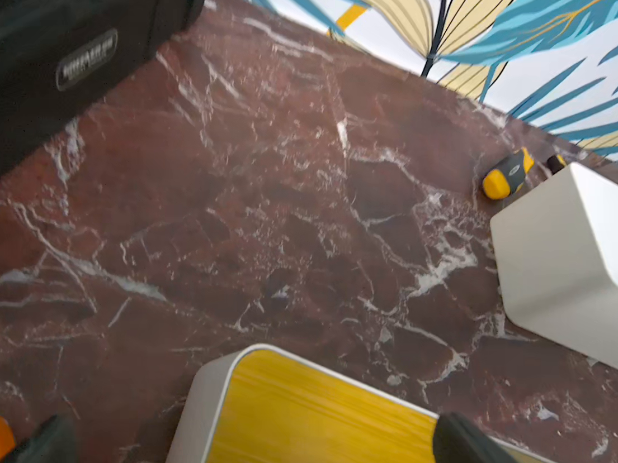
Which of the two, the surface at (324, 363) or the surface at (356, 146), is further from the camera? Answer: The surface at (356, 146)
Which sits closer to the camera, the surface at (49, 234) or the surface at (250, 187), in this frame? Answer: The surface at (49, 234)
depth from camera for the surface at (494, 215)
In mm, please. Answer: Approximately 458mm
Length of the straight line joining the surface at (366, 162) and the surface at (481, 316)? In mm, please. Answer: Approximately 176mm
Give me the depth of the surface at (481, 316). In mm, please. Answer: Approximately 384mm
